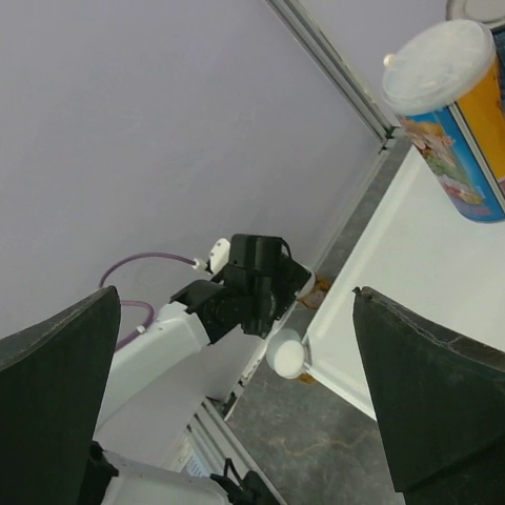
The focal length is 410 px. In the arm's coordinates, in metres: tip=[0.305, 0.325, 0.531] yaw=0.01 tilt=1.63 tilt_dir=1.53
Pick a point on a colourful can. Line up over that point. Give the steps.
Colourful can: at (451, 104)
Where the gripper would land: (460, 447)
Offset right in the image ≈ 0.098 m (measured parallel to the ground, though from here the point appears left of the landing spot)
Offset up in the image ≈ 0.137 m
Image right, in the arm's axes = (cos(yaw), sin(yaw)) = (cos(0.01), sin(0.01)) = (1.000, 0.010)
Image up, in the arm's axes = (-sin(yaw), cos(yaw)) = (-0.010, 1.000)
Move = offset right × image right + offset up × image up = 0.098 × (1.000, 0.010) + 0.137 × (-0.010, 1.000) = (0.097, 0.138) m
New position = tip + move = (0.305, 0.325) + (0.097, 0.138) = (0.402, 0.463) m
Length of the move = √(0.097² + 0.138²) = 0.169 m
Lined up before the move (within 0.02 m)? 0.169 ≥ 0.02, so no
